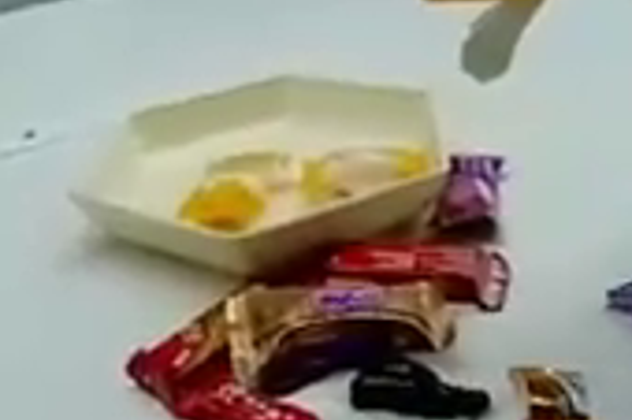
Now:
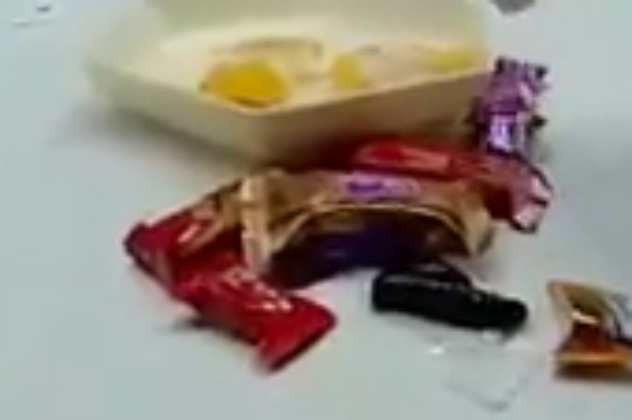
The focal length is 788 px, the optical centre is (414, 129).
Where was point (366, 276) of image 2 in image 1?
[344, 380]
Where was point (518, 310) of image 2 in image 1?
[482, 398]
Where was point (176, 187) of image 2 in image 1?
[167, 311]
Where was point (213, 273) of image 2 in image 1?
[208, 391]
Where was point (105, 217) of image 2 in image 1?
[105, 344]
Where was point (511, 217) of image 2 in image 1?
[477, 299]
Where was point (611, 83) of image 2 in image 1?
[568, 156]
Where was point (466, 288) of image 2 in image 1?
[433, 382]
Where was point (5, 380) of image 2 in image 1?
out of view
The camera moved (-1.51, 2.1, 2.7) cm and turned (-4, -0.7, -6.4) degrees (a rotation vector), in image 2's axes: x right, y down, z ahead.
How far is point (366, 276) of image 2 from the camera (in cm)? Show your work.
Match in image 1: (344, 380)
Lens distortion: too large to triangulate
Depth by eye ≈ 26.9 cm
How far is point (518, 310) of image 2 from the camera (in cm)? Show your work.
Match in image 1: (482, 398)
Lens distortion: too large to triangulate
Depth by eye ≈ 24.5 cm
